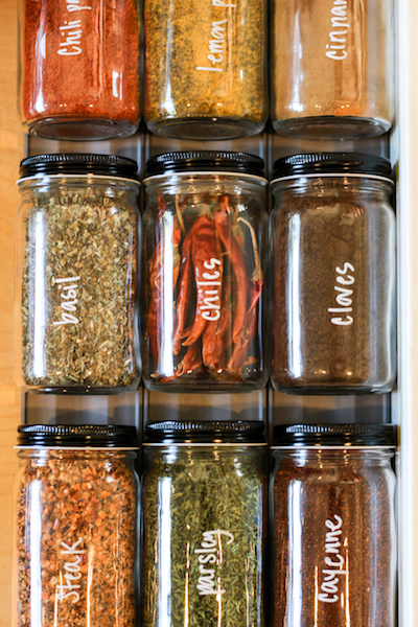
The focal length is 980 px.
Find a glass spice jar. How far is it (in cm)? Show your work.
Location: (333, 274)
Endpoints: (331, 153), (333, 393)
Size in pixels = √((333 − 331)² + (393 − 153)²) = 240 px
True size ≈ 10.3 cm
Distance from the camera = focal length × true size / size in pixels = 980 × 10.3 / 240 = 42.1 cm
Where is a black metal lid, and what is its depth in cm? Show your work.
Location: (334, 435)
Endpoints: (273, 435), (395, 435)
Size in pixels = 395 − 273 = 122 px
True size ≈ 5.2 cm
Distance from the camera = focal length × true size / size in pixels = 980 × 5.2 / 122 = 41.8 cm
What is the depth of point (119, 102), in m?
0.427
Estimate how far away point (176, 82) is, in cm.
42.2
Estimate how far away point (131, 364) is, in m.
0.428
